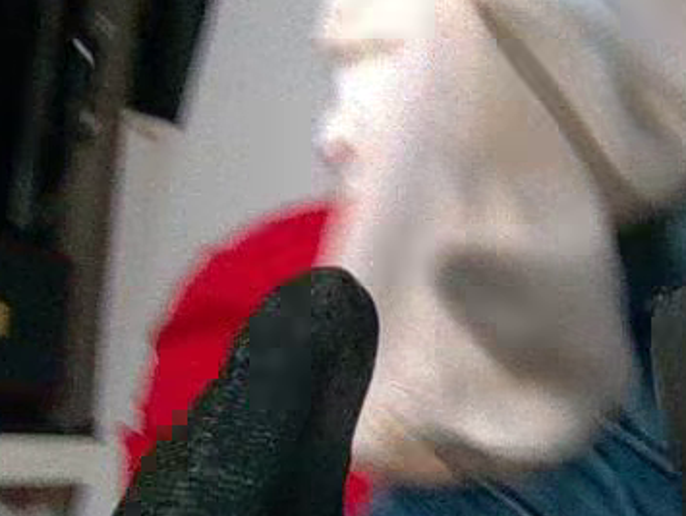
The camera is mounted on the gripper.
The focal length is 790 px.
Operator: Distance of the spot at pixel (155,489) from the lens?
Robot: Close to 2.5 inches.
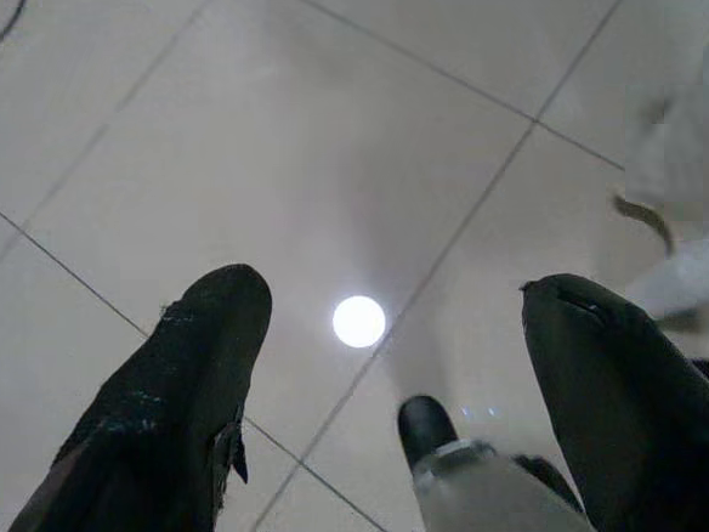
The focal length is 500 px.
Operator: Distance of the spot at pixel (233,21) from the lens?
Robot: Close to 33.0 inches.
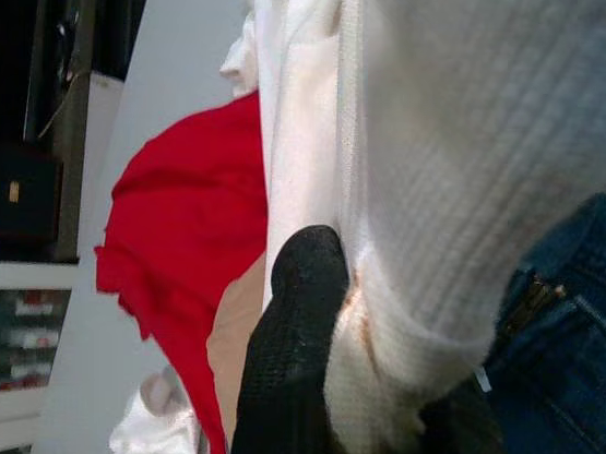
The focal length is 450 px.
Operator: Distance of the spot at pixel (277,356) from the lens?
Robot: Close to 2.4 inches.
